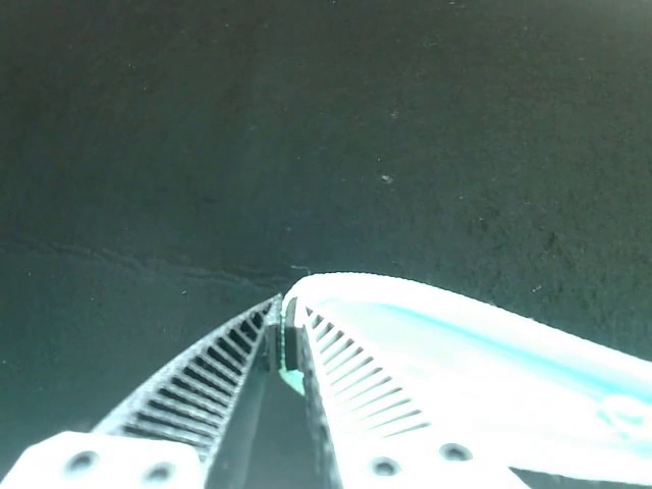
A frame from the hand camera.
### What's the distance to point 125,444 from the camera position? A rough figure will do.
0.07 meters

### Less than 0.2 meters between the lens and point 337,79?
nope

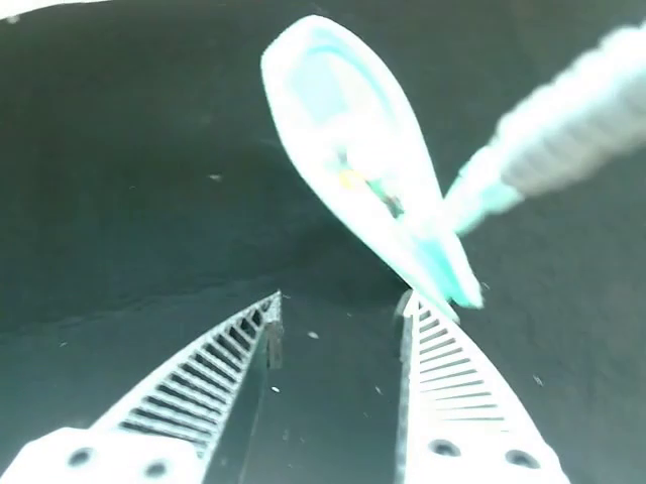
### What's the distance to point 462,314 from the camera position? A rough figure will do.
0.34 meters

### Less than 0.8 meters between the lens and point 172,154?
yep

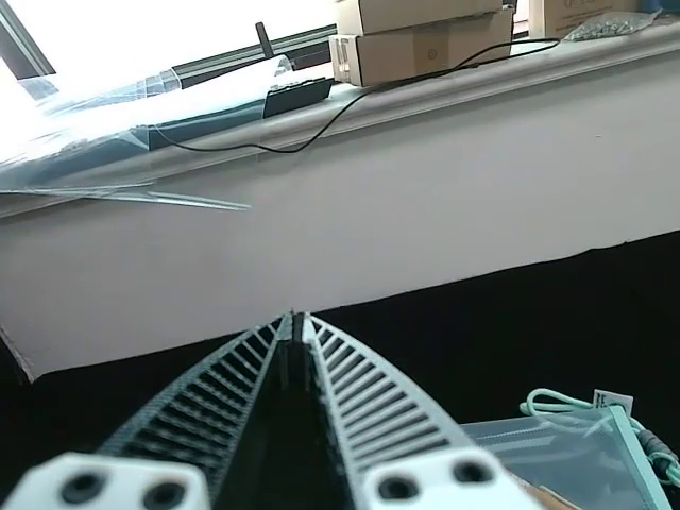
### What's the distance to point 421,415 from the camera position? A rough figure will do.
0.09 meters

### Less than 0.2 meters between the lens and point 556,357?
nope

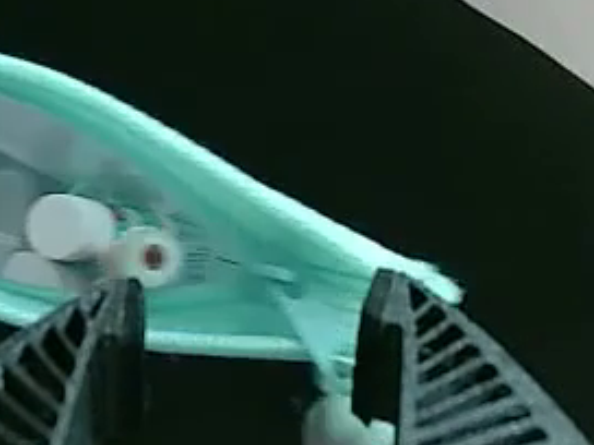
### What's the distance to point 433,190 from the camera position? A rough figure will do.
0.41 meters

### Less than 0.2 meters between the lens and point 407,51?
nope

